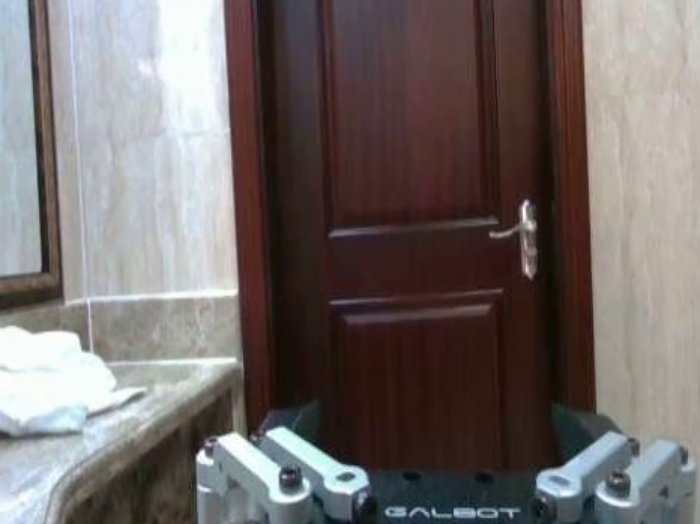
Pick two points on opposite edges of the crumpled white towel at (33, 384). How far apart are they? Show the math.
Actual span ≈ 15.0 cm
Opposite edges: (30, 332), (36, 434)
Apparent span = √((36 - 30)² + (434 - 332)²) = 102 px
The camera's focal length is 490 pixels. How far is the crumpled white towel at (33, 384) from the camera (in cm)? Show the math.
Distance from the camera = focal length · actual span / apparent span = 490 · 15.0 / 102 = 72.1 cm
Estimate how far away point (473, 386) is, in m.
1.21
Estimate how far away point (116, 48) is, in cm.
113.9
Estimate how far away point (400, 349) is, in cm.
121.6
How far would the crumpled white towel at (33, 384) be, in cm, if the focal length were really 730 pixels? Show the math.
Distance from the camera = focal length · actual span / apparent span = 730 · 15.0 / 102 = 107.4 cm
